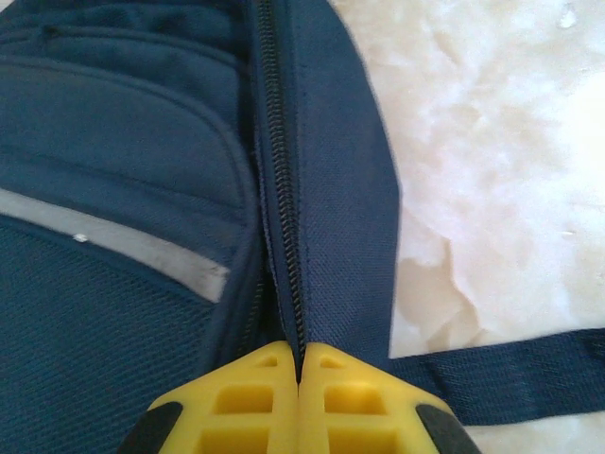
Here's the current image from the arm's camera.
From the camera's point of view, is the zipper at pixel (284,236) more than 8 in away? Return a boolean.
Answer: False
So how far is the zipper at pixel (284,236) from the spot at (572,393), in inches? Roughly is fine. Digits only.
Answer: 4
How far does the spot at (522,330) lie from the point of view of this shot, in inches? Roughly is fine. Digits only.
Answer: 5
